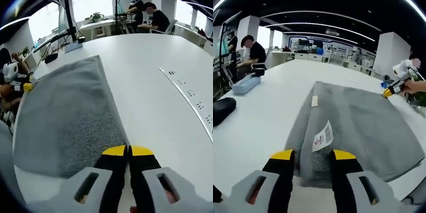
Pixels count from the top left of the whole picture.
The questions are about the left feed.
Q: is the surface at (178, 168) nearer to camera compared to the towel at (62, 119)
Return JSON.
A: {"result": true}
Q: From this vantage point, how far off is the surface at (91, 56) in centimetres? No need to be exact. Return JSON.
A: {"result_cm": 34}
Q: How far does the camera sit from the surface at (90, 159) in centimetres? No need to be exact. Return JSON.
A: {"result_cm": 12}
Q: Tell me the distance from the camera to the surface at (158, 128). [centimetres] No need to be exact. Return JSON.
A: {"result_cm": 14}
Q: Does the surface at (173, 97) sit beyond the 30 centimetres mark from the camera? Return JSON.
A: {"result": false}
